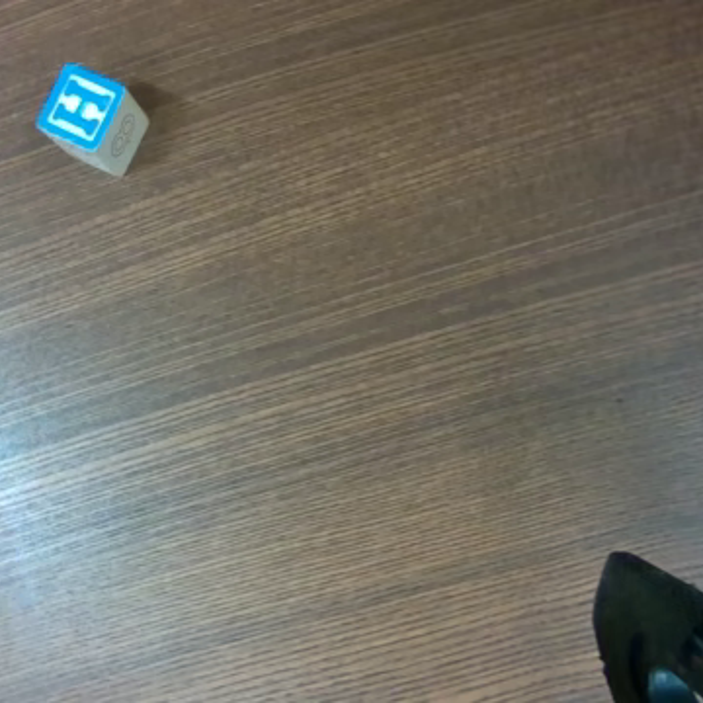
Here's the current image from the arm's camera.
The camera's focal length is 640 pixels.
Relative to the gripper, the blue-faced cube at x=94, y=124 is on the left.
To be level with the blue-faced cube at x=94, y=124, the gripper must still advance 20.2cm.
